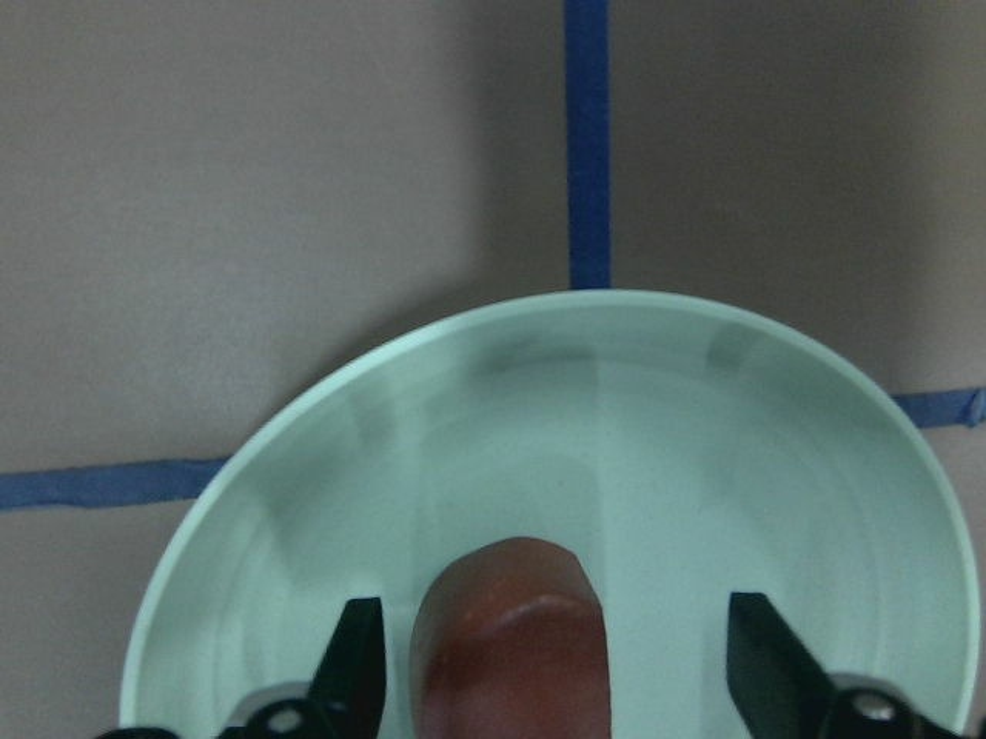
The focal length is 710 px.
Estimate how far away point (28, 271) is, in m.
0.149
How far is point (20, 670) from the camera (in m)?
0.167
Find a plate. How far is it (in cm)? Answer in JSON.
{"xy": [692, 448], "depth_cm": 17.5}
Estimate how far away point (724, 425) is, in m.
0.172
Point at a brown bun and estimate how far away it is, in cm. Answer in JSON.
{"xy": [512, 648], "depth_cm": 14.0}
